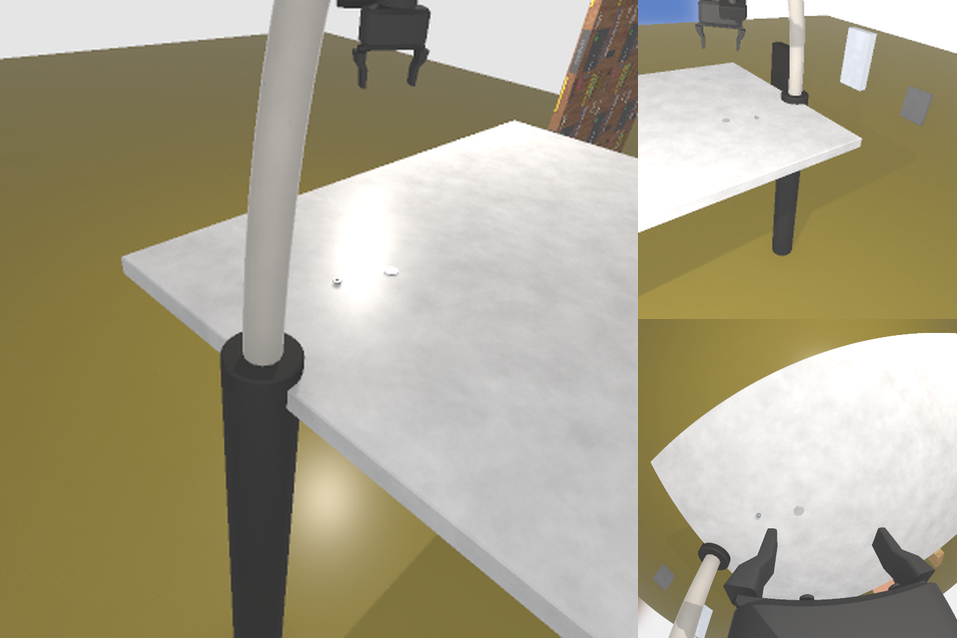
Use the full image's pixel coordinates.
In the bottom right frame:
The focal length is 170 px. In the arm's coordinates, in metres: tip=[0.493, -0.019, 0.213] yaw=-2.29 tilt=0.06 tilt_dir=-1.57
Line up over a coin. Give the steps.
Coin: pixel (799, 510)
Spot straight below the gripper: (802, 460)
Gap right in the image ~ -0.002 m
Gap up in the image ~ -0.105 m
Image right, in the arm's axes = (cos(yaw), sin(yaw)) = (cos(-2.29), sin(-2.29)) = (-0.659, -0.752)
Image up, in the arm's axes = (-sin(yaw), cos(yaw)) = (0.752, -0.659)
Move = gap right * image right + gap up * image up = -0.002 * (-0.659, -0.752) + (-0.105) * (0.752, -0.659) = (-0.078, 0.071) m
New position = tip + move = (0.493, -0.019) + (-0.078, 0.071) = (0.415, 0.052) m
Distance to move = sqrt((-0.078)**2 + 0.071**2) = 0.105 m
Already lined up (within 0.02 m)? 0.105 >= 0.02, so no
